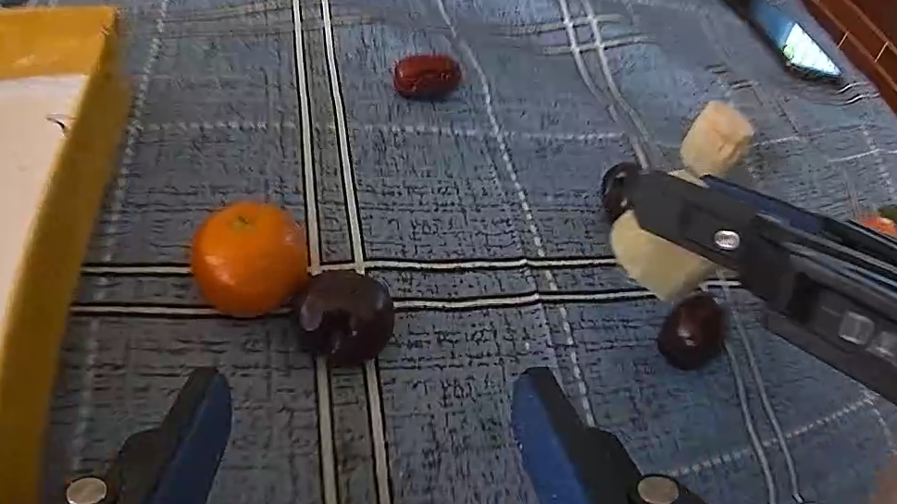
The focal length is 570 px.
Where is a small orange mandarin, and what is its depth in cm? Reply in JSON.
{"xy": [248, 259], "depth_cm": 15.8}
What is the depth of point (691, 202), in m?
0.140
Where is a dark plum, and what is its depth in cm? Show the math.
Pixel: (345, 316)
Opposite edges: (296, 318), (393, 318)
Apparent size = 393 - 296 = 97 px
True size: about 2.8 cm
Distance from the camera = focal length * true size / apparent size = 570 * 2.8 / 97 = 16.5 cm
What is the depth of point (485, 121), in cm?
25.0
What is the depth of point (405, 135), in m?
0.237
